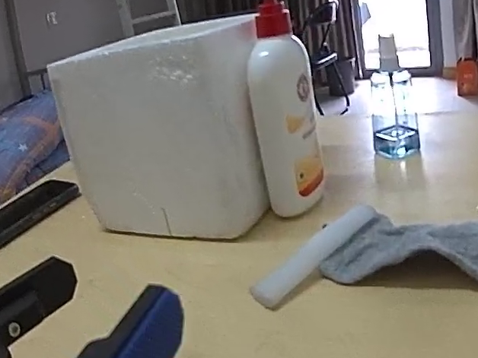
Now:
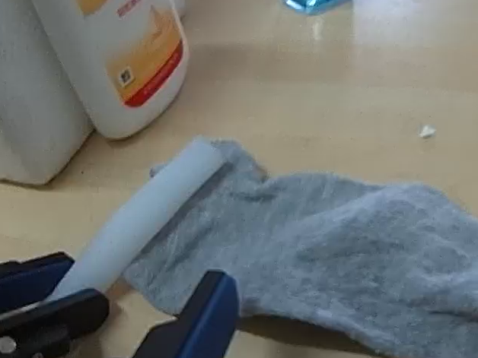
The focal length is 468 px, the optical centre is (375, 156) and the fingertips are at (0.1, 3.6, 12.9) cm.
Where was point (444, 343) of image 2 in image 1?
out of view
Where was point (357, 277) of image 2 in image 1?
[455, 247]
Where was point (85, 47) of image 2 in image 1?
[286, 152]
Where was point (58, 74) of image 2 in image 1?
[256, 169]
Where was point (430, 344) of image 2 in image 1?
out of view
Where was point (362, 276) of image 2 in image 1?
[457, 247]
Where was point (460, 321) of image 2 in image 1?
out of view
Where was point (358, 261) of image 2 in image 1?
[455, 240]
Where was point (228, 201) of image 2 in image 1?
[378, 235]
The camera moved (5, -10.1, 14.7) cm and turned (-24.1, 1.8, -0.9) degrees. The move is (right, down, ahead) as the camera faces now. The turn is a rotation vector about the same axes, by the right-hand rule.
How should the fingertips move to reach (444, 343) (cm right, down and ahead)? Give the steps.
Same point in image 1: out of view, so can't triangulate
Depth by eye ≈ 13.1 cm
Right of the camera ≈ 2.1 cm
Down from the camera ≈ 5.6 cm
Offset = (right, down, depth) - fingertips = (2.1, 5.6, 13.1) - (0.1, 3.6, 12.9) = (2.0, 2.0, 0.2) cm
Between the fingers? no
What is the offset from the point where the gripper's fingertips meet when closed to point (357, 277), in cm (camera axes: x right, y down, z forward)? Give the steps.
Same point in image 1: (455, 247)
Lens distortion: small
Without the rotation = (455, 247) rotated by (24.1, -1.8, 0.9) degrees = (440, 48)
Shift in y = 48 - 277 = -229 px
Pixels from centre = 48 - 156 = -108 px
Depth = (focal length · move down - pixels from centre · move ahead) / shift = (468 · (-10.1) - (-108) · 14.7) / (-229) = (-4726.8 - (-1587.6)) / (-229) = -3139.2 / (-229) = 13.7 cm
Right of the camera = (x - centre x) · depth / focal length = (357 - 375) · 13.7 / 468 = -0.5 cm
Down from the camera = (y - centre y) · depth / focal length = (277 - 156) · 13.7 / 468 = 3.5 cm
Offset = (right, down, depth) - fingertips = (-0.5, 3.5, 13.7) - (0.1, 3.6, 12.9) = (-0.6, -0.1, 0.8) cm
Between the fingers? maybe
